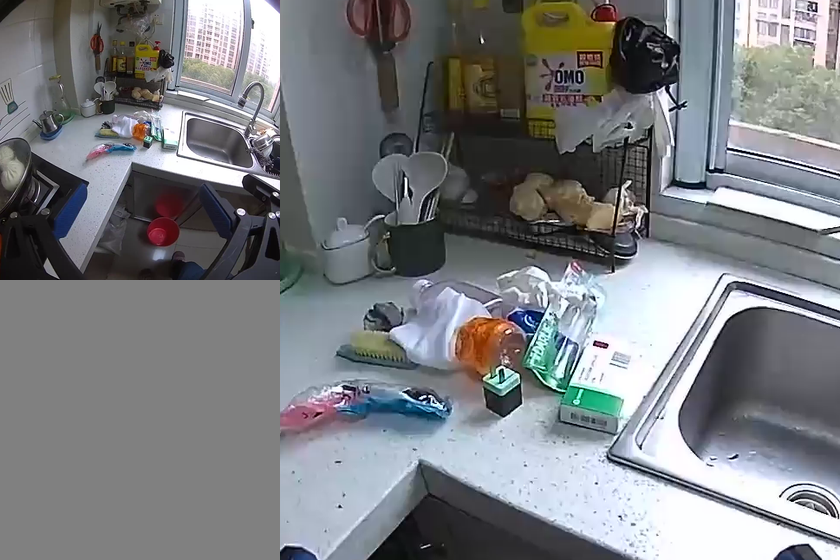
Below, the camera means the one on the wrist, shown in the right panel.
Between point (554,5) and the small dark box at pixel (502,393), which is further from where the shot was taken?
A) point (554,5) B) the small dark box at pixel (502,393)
A) point (554,5)
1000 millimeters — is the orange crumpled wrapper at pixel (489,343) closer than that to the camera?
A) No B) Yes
B) Yes
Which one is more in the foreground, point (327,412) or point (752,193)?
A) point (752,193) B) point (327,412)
B) point (327,412)
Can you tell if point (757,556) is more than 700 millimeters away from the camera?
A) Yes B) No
B) No
